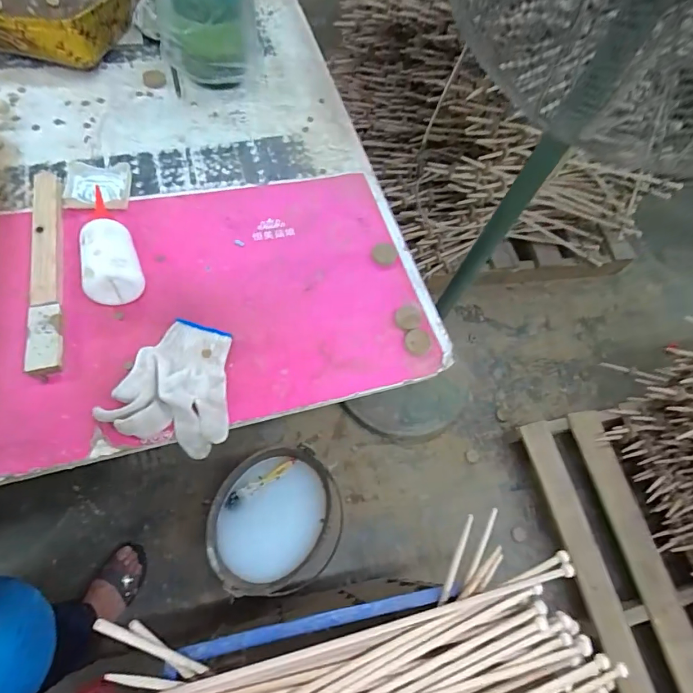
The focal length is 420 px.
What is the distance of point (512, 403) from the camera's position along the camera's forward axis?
1220 millimetres

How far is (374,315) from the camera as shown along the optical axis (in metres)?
0.545

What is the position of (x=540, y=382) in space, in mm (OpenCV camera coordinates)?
(584, 108, 1259)

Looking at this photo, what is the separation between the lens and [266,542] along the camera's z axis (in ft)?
2.862

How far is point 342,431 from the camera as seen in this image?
3.661 feet

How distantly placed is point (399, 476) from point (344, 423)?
199mm

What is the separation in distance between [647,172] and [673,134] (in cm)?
11.9

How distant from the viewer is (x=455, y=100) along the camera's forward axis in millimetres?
1063

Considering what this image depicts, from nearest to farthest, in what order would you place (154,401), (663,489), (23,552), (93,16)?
(154,401) < (93,16) < (23,552) < (663,489)

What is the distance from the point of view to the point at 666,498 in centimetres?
101.0

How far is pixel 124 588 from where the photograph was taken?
87.1 centimetres

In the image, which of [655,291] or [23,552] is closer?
[23,552]

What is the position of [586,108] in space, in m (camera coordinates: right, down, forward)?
(0.568, -0.564, 0.990)

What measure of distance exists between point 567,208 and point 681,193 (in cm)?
75.2

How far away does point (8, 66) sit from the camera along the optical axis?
692 mm

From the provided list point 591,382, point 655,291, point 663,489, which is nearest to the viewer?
point 663,489

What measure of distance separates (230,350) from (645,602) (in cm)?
111.7

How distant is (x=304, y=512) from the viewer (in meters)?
0.900

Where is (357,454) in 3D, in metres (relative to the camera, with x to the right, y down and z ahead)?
(0.029, 0.284, 1.103)

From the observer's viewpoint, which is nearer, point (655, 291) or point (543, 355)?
point (543, 355)

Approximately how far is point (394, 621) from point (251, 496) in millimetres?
418

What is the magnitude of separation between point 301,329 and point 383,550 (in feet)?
2.344

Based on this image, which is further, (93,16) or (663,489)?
(663,489)
